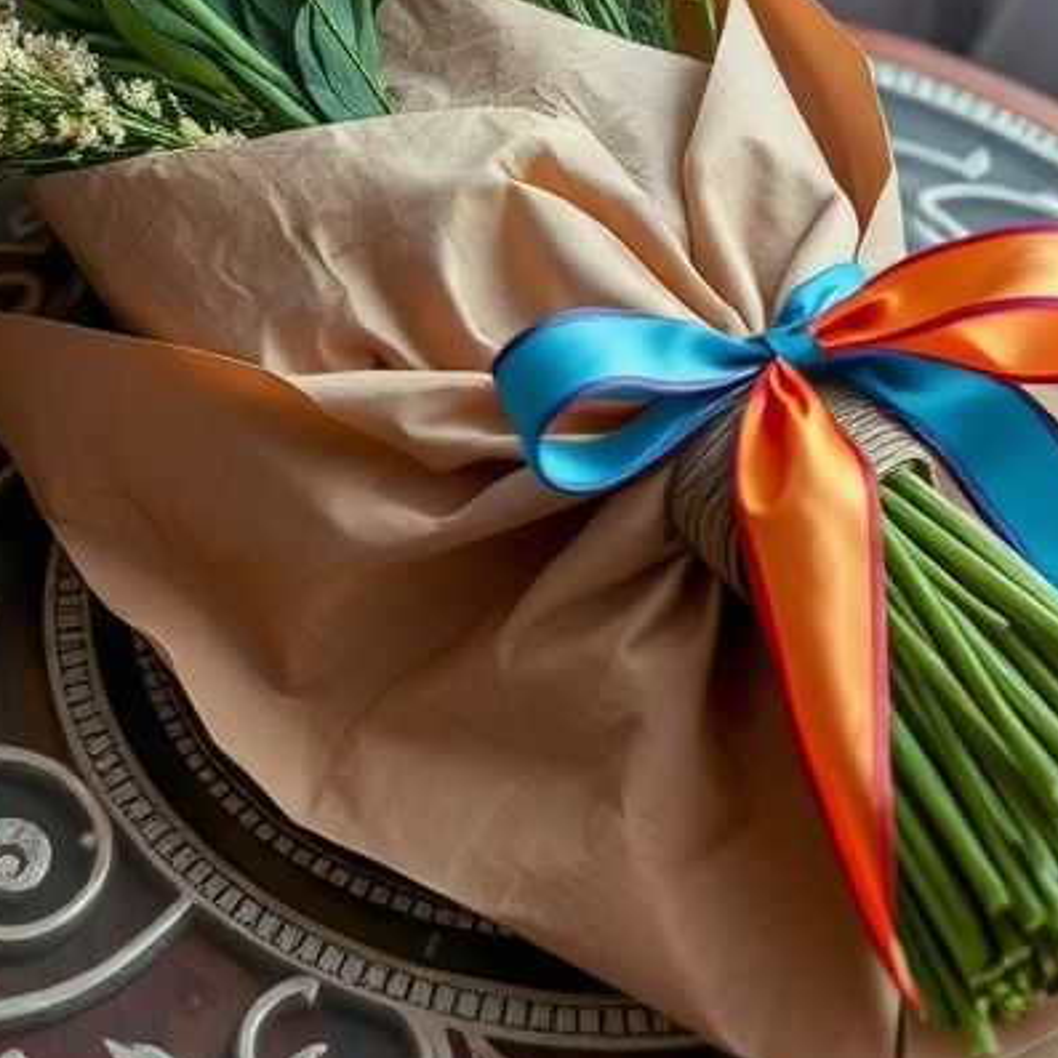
the ribbon tail at column 827, row 624 measured length (inches) = 6.1
the twine around stems at column 715, row 475 grasp width (inches) = 2.4
the twine around stems at column 715, row 475 distance from viewpoint (inches) = 32.9
